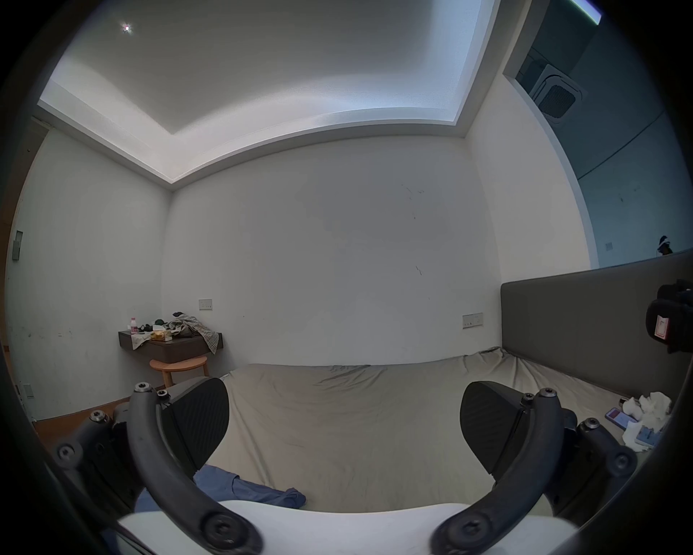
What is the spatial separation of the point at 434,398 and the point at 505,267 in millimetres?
1110

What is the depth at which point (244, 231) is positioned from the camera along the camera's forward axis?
5.204ft

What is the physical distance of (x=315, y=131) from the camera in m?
1.464

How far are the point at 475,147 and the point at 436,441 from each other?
2.039 meters

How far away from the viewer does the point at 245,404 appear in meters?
0.802

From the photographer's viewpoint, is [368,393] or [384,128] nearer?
[368,393]

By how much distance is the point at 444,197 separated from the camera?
141.8 centimetres

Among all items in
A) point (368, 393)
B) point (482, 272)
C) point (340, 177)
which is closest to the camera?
point (368, 393)

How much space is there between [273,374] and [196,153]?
249.9 centimetres

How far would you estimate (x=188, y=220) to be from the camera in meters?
1.697

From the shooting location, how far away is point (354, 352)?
139.4 cm

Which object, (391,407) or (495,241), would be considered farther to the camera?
(495,241)

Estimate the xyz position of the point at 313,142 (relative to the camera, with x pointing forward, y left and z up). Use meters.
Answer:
(1.589, 0.299, 1.234)

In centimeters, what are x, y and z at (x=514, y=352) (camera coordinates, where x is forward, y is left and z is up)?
(103.8, -114.8, -50.2)

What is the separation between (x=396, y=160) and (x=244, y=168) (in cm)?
142.8

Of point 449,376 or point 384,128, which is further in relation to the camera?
point 384,128

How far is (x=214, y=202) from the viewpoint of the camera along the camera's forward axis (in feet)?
5.475

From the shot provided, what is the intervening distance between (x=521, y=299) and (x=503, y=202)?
70.4 cm

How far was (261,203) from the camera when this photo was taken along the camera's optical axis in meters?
1.594

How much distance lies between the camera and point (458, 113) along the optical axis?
118.7 centimetres

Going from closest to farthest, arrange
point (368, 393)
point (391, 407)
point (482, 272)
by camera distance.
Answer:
point (391, 407)
point (368, 393)
point (482, 272)

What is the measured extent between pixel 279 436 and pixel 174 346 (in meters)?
1.030

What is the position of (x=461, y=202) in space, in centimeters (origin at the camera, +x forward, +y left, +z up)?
(139.6, -91.1, 60.3)
